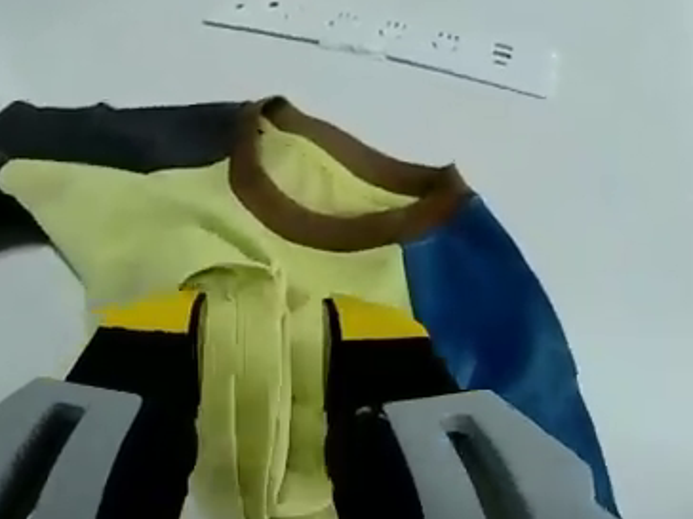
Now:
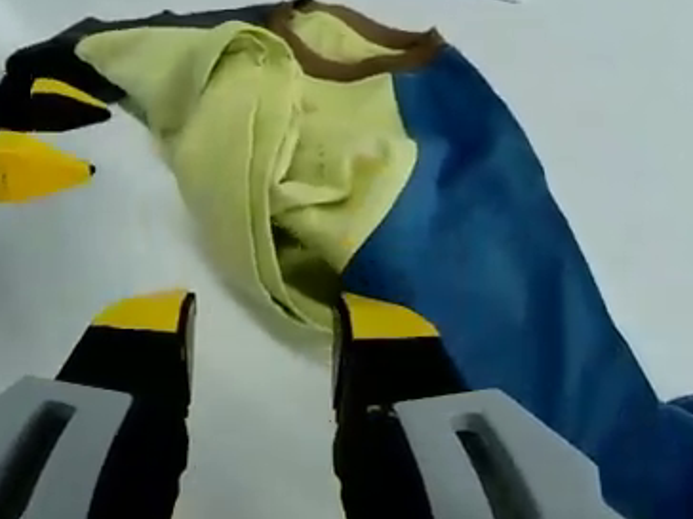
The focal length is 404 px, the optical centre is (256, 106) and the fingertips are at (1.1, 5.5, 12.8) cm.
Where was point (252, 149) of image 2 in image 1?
[236, 440]
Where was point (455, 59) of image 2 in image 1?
[482, 218]
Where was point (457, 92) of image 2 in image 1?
[484, 268]
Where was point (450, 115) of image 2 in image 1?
[475, 304]
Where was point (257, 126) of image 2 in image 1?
[241, 408]
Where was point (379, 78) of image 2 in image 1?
[385, 253]
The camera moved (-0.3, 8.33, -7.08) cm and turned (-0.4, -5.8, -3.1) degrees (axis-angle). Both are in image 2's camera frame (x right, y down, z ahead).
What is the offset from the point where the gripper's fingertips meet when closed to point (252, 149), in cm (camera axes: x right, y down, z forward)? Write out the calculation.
Match in image 1: (236, 440)
Lens distortion: too large to triangulate
Depth ≈ 15.2 cm
Right of the camera = (x − centre x) × depth ÷ focal length = (252 − 256) × 15.2 ÷ 404 = -0.2 cm
Down from the camera = (y − centre y) × depth ÷ focal length = (149 − 106) × 15.2 ÷ 404 = 1.6 cm
Offset = (right, down, depth) − fingertips = (-0.2, 1.6, 15.2) − (1.1, 5.5, 12.8) = (-1.3, -3.9, 2.4) cm
Between the fingers? no
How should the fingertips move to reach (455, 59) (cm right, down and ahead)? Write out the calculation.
Match in image 1: (482, 218)
Lens distortion: too large to triangulate
Depth ≈ 21.8 cm
Right of the camera ≈ 11.8 cm
Down from the camera ≈ -2.8 cm
Offset = (right, down, depth) − fingertips = (11.8, -2.8, 21.8) − (1.1, 5.5, 12.8) = (10.7, -8.3, 9.0) cm
Between the fingers? no
